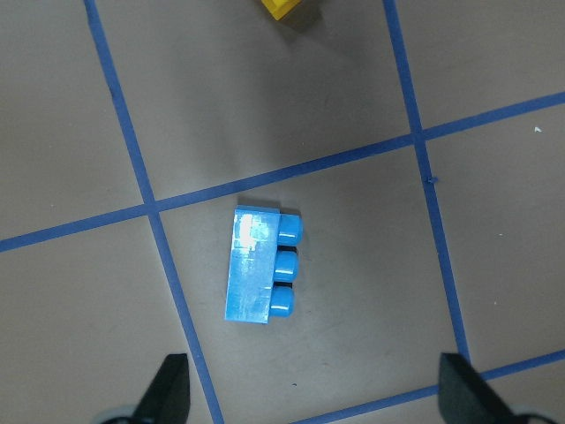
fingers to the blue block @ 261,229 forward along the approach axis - 17.5 cm
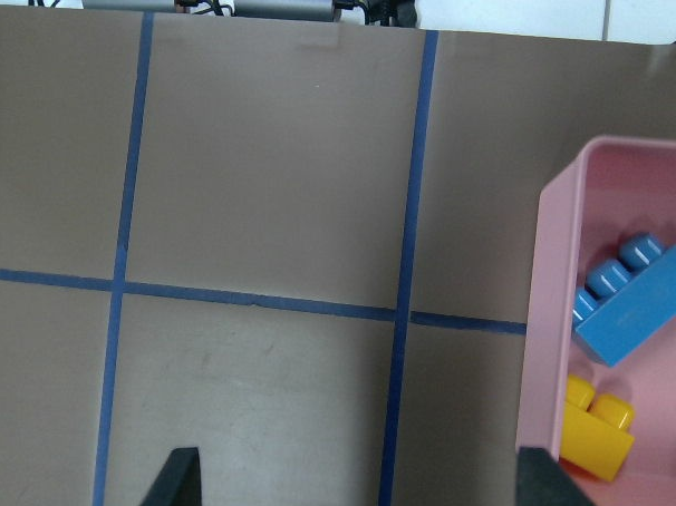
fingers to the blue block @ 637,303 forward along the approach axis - 21.4 cm
